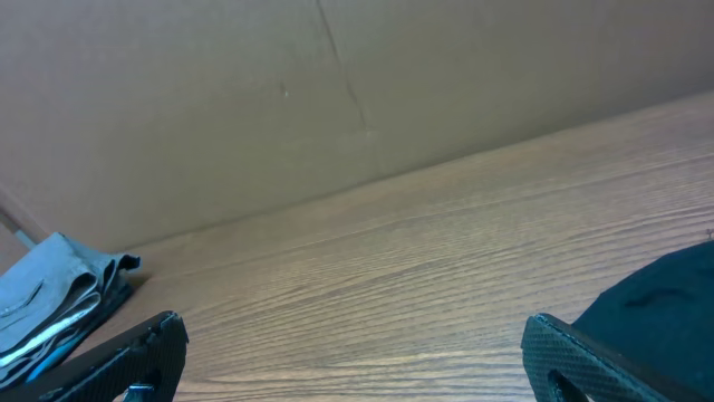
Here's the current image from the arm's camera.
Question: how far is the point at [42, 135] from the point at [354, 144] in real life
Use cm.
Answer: My estimate is 60.1 cm.

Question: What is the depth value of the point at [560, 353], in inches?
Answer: I'd say 3.1 in.

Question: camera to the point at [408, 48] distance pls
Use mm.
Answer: It's about 526 mm away.

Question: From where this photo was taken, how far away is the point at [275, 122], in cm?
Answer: 61.0 cm, roughly.

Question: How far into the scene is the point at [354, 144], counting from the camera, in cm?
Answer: I'd say 61.8 cm.

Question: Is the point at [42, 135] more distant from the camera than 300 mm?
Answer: Yes

